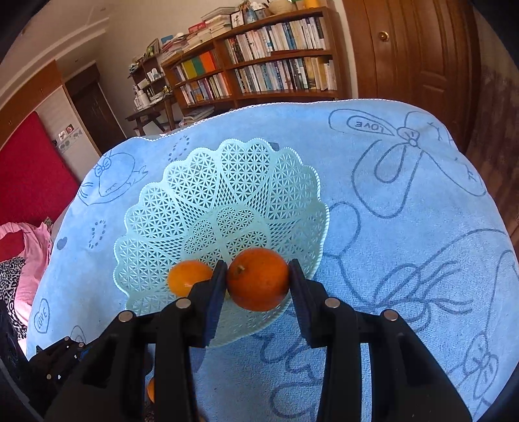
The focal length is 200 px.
Q: In standard image coordinates, is the x value of the blue towel at <418, 242> less than half the image width?
A: no
Q: Sweeping sideways from the photo's centre, which direction gets you to the edge without ever passing the blue towel at <418, 242>, left or right?
A: left
